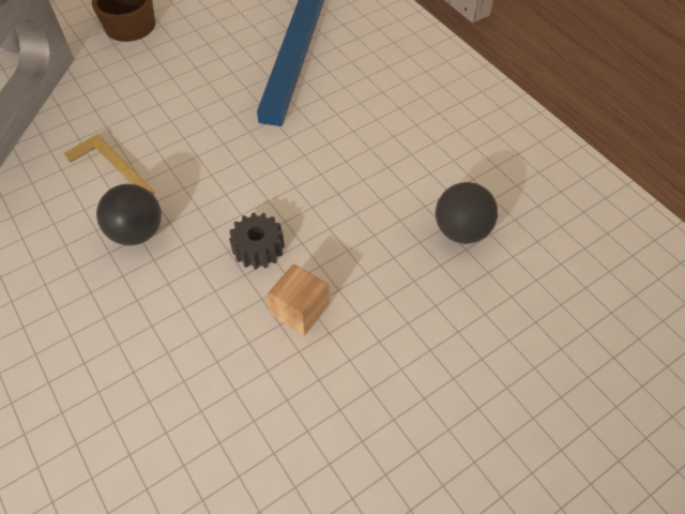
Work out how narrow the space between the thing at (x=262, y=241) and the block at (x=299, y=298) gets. 2 cm
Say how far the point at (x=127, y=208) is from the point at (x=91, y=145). 11 cm
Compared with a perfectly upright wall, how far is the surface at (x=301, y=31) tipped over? 90 deg
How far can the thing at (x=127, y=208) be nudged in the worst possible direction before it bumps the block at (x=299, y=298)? 10 cm
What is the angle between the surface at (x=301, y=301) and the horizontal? 0 deg
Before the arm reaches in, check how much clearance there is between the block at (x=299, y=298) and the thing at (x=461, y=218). 9 cm
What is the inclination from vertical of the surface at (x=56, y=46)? 0 deg
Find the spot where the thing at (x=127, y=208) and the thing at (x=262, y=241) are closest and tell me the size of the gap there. 5 cm
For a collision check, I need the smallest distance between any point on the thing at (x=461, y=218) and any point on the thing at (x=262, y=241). 11 cm
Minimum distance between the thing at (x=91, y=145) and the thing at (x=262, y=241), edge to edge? 7 cm
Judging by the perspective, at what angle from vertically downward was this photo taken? 33 deg
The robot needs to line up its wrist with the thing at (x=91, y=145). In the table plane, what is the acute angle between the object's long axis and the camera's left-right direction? 47 deg
